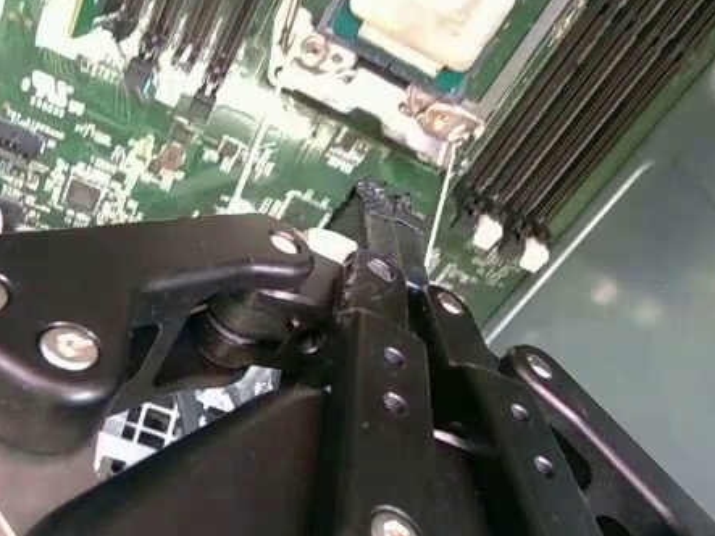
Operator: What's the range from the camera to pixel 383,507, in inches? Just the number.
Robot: 2.6
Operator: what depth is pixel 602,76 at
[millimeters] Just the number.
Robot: 208
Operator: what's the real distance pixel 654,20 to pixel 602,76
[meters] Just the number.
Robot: 0.021
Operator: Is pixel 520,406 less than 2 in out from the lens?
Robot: No
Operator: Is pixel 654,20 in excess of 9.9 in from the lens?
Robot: No
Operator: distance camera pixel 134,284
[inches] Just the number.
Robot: 3.3
